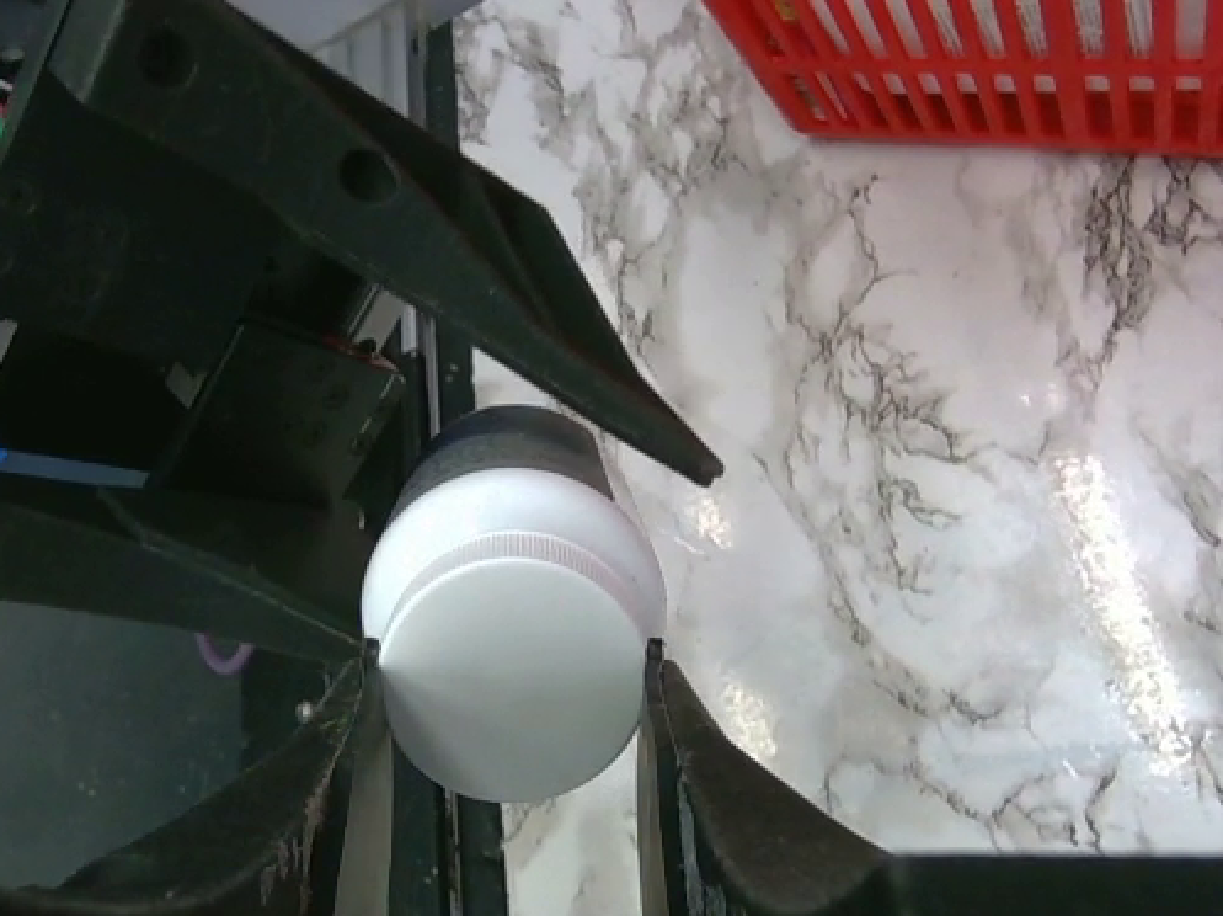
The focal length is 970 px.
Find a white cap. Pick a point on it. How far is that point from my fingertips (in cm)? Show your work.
Where the fingertips would meet: at (525, 685), depth: about 14.9 cm
White cap: at (513, 594), depth: about 13.2 cm
Forward = object depth - fingertip depth = 13.2 - 14.9 = -1.7 cm
Right of the fingertips: about -0.1 cm
Down from the fingertips: about -1.4 cm
Distance = sqrt(forward^2 + right^2 + down^2) = sqrt((-1.7)^2 + (-0.1)^2 + (-1.4)^2) = 2.2 cm
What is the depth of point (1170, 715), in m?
0.327
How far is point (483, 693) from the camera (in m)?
0.137
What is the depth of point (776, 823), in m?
0.084
